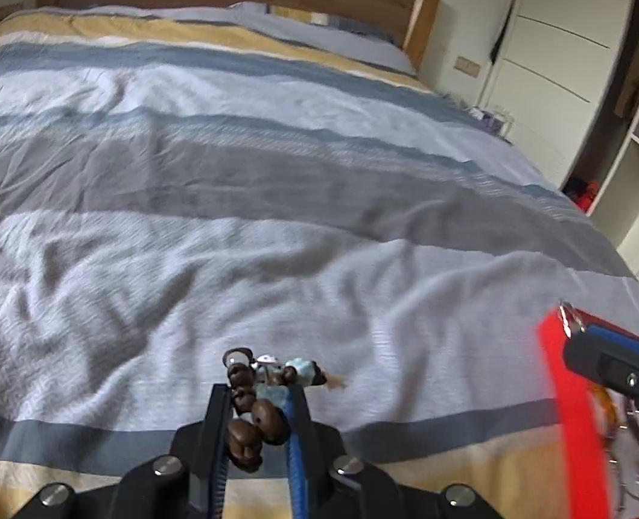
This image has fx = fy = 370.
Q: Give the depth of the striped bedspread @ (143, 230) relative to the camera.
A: Roughly 0.257 m from the viewpoint.
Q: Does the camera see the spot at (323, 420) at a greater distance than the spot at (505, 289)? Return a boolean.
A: False
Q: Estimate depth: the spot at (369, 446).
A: Estimated at 0.181 m.
